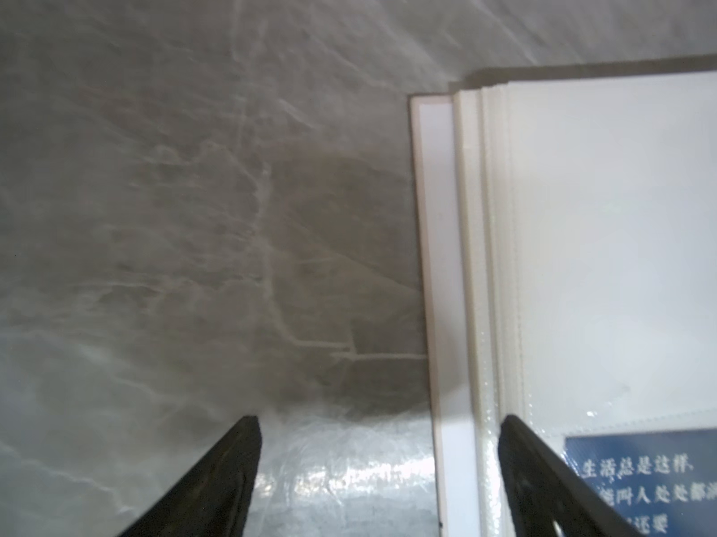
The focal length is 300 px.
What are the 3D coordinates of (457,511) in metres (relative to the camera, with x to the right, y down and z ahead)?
(0.039, 0.088, 0.115)

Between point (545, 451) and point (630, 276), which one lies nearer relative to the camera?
point (545, 451)

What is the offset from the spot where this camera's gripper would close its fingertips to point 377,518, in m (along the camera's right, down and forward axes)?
(0.001, 0.040, 0.020)

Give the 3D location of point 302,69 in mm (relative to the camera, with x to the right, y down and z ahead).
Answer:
(-19, -65, 106)

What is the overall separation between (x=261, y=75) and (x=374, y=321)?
90 millimetres

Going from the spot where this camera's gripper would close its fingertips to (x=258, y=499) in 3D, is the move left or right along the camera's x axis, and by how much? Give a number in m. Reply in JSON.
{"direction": "left", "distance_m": 0.042}

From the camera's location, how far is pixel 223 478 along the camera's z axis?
76mm

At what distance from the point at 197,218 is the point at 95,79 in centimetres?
5.2

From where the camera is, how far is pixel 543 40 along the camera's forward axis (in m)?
0.107

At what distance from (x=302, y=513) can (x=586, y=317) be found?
4.88 inches

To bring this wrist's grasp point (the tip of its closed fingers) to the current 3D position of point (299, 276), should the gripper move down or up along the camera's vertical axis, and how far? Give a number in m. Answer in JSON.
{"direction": "up", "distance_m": 0.047}

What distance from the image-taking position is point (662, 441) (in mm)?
106

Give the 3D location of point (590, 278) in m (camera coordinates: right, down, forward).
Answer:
(0.083, 0.003, 0.102)

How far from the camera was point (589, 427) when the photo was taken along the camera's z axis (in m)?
0.106

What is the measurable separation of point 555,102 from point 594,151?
0.072ft

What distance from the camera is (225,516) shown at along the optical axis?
0.272ft

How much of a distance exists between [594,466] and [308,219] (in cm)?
13.5

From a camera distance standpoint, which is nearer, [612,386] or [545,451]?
[545,451]

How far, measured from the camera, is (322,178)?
0.108 meters

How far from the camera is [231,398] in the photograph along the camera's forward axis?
11.1cm

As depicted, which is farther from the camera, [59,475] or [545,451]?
[59,475]

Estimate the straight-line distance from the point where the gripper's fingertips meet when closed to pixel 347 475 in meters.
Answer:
0.031

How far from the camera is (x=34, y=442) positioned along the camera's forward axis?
0.109 m

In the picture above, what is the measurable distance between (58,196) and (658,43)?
22.3 cm

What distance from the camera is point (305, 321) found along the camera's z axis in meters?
0.110
